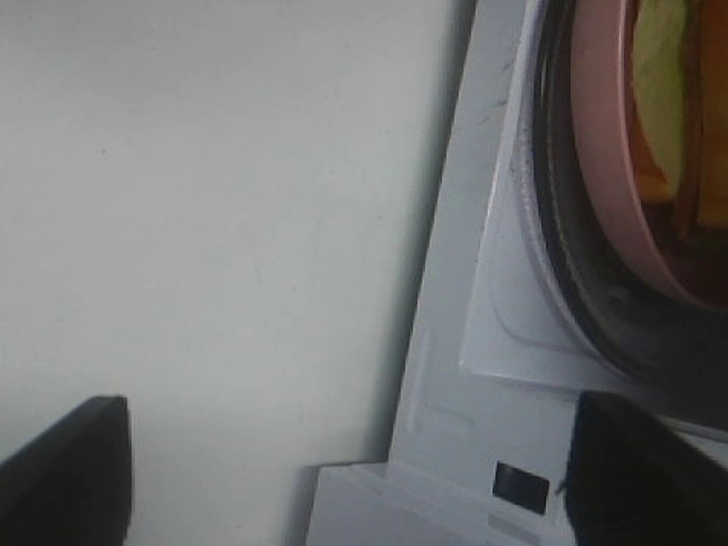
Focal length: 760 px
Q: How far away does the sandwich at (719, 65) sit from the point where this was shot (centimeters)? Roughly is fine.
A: 31cm
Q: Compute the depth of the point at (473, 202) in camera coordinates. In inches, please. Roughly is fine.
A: 12in
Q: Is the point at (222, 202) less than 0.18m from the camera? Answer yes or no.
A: no
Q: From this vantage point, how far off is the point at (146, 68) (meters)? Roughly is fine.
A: 0.25m
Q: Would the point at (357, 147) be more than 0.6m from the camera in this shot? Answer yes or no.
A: no
